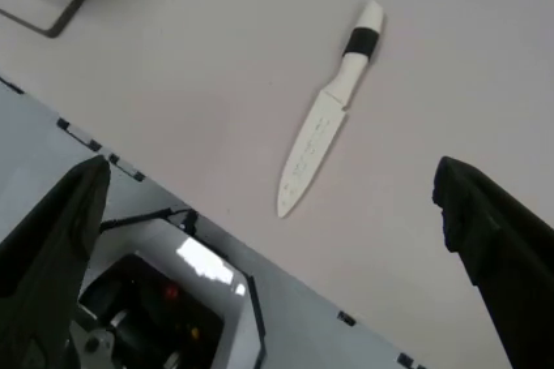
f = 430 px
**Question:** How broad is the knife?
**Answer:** 0.026 metres

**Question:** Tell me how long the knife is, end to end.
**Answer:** 0.182 metres

